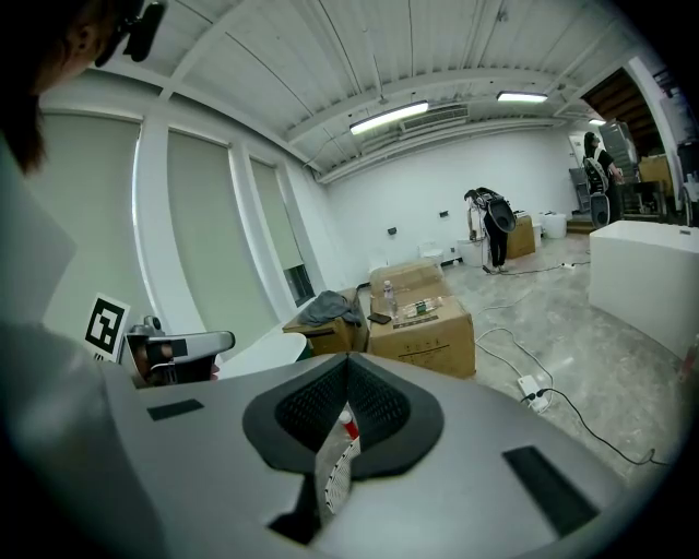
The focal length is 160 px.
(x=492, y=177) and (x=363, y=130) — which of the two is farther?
(x=492, y=177)

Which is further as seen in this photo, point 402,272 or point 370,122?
point 370,122

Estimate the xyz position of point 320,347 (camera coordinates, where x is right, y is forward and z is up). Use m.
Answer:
(-0.213, 1.062, -0.492)

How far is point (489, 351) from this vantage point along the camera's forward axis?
34.63 inches

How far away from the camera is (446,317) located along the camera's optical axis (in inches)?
30.45

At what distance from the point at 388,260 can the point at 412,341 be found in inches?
107.12

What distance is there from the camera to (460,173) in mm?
2611

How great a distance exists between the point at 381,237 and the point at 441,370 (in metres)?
2.87

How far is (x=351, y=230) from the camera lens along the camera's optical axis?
3459mm

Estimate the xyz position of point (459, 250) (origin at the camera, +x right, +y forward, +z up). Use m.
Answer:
(2.069, 2.853, 0.481)

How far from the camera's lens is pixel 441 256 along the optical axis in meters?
2.51

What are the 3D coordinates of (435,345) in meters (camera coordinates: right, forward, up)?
(0.435, 0.775, -0.367)

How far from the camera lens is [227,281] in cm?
118.5

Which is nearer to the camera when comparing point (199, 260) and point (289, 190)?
point (199, 260)

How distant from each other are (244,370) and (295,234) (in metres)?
1.85

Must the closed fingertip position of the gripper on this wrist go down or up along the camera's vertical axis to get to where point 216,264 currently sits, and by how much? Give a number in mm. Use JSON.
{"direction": "up", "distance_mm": 140}

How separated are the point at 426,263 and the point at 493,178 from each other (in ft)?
10.37

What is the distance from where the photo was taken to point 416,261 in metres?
1.34

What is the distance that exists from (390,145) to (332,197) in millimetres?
1563

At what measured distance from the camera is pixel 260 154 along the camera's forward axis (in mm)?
1742

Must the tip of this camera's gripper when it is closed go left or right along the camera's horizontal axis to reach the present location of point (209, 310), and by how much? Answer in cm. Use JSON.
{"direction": "left", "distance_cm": 103.5}

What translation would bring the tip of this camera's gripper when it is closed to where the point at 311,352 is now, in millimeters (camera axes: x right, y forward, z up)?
(-275, 978, -486)

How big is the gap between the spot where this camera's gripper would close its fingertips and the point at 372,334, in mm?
814

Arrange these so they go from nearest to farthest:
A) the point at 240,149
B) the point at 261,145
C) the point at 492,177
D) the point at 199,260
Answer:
the point at 199,260
the point at 240,149
the point at 261,145
the point at 492,177

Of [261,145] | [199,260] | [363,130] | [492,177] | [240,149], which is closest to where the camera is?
[199,260]

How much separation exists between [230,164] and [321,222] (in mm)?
1650

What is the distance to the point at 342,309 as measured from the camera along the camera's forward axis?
1.06 m
